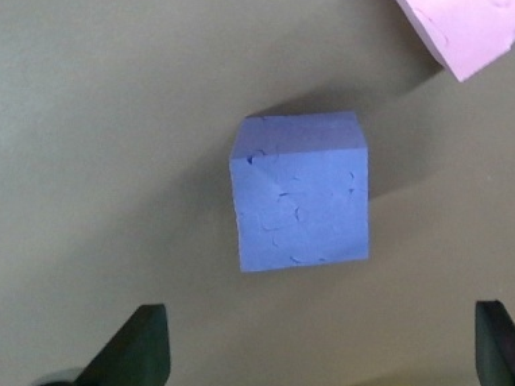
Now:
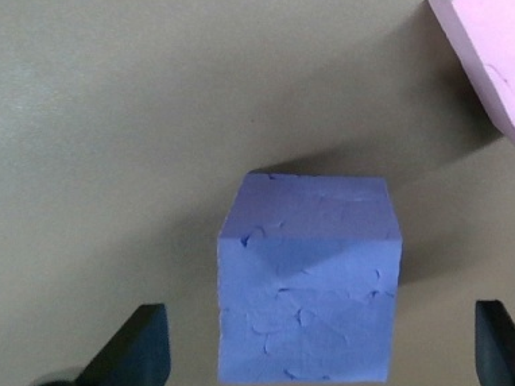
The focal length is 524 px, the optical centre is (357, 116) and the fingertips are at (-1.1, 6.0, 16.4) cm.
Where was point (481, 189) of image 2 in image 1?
[432, 112]
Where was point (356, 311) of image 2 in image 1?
[339, 205]
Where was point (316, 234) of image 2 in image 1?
[303, 150]
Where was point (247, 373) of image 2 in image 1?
[262, 262]
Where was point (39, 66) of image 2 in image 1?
[68, 47]
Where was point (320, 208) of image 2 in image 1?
[304, 134]
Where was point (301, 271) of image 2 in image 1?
[294, 179]
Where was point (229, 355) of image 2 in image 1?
[247, 249]
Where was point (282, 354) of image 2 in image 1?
[287, 244]
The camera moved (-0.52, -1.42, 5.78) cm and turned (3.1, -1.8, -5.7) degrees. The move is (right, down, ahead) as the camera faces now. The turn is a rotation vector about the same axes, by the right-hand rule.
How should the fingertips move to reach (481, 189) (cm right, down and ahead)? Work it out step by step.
Match in image 1: (432, 112)
Lens distortion: small
With the camera's turn undone = (432, 112) rotated by (-3.1, 1.8, 5.7) degrees = (448, 149)
Disparity in y = 149 − 189 = -40 px
Pixels from centre = 149 − 116 = 33 px
Depth = (focal length × move down − pixels from centre × move ahead) / disparity = (524 × (-1.42) − 33 × 5.78) / (-40) = (-744.08 − 190.74) / (-40) = -934.82 / (-40) = 23.4 cm
Right of the camera = (x − centre x) × depth / focal length = (481 − 357) × 23.4 / 524 = 5.5 cm
Down from the camera = (y − centre y) × depth / focal length = (189 − 116) × 23.4 / 524 = 3.3 cm
From the fingertips = (right, down, depth) − fingertips = (5.5, 3.3, 23.4) − (-1.1, 6.0, 16.4) = (6.6, -2.7, 7.0) cm
If I closed now, would that point be between the fingertips? no
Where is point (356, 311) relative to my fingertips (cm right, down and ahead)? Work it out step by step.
Match in image 1: (339, 205)
Lens distortion: small
With the camera's turn undone = (339, 205) rotated by (-3.1, 1.8, 5.7) degrees = (345, 233)
Disparity in y = 233 − 311 = -78 px
Pixels from centre = 233 − 116 = 117 px
Depth = (focal length × move down − pixels from centre × move ahead) / disparity = (524 × (-1.42) − 117 × 5.78) / (-78) = (-744.08 − 676.26) / (-78) = -1420.34 / (-78) = 18.2 cm
Right of the camera = (x − centre x) × depth / focal length = (356 − 357) × 18.2 / 524 = 0.0 cm
Down from the camera = (y − centre y) × depth / focal length = (311 − 116) × 18.2 / 524 = 6.8 cm
From the fingertips = (right, down, depth) − fingertips = (0.0, 6.8, 18.2) − (-1.1, 6.0, 16.4) = (1.1, 0.8, 1.8) cm
If I closed now, would that point be between the fingertips? no
